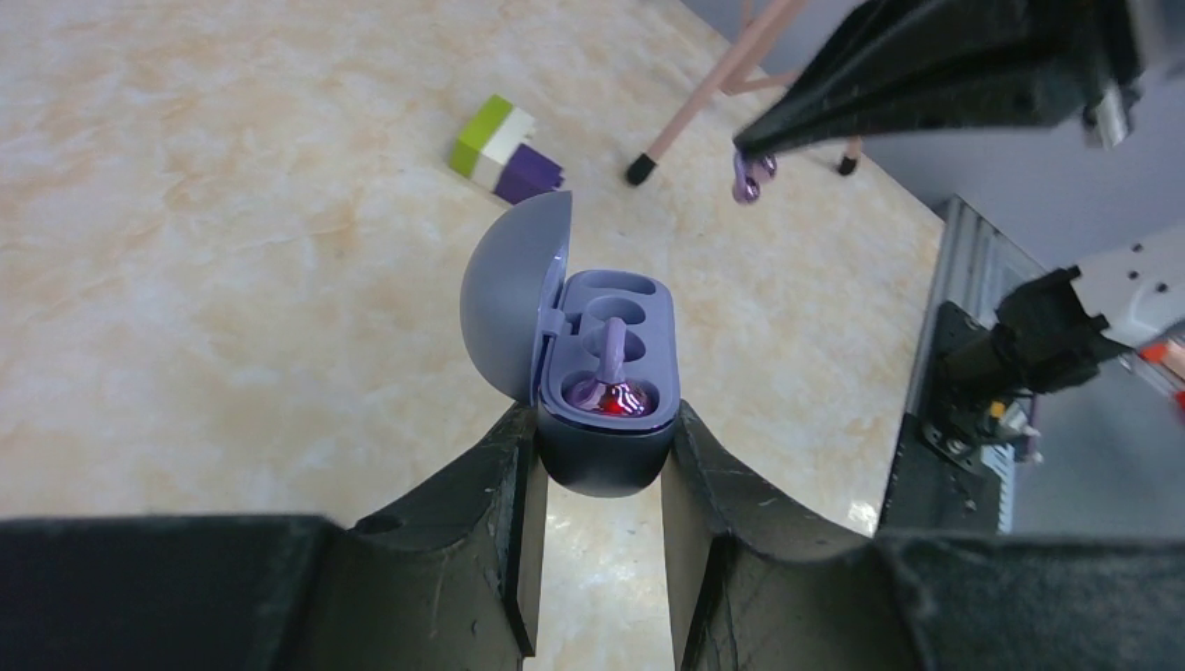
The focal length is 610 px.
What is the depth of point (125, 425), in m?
0.301
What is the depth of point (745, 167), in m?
0.274
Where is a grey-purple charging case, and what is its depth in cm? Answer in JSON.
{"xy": [533, 315], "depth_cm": 10.8}
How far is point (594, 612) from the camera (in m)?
0.356
